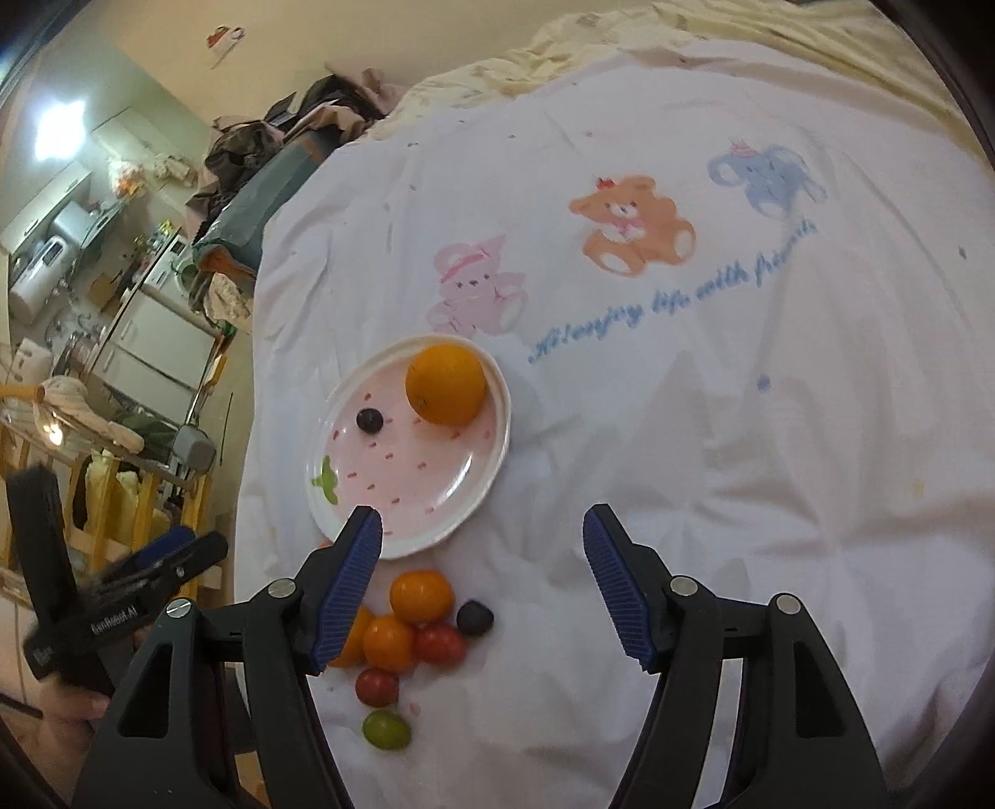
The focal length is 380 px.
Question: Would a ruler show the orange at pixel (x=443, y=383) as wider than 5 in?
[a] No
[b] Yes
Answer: [a]

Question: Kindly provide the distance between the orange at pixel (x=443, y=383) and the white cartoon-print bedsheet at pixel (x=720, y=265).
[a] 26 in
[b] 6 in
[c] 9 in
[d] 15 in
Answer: [c]

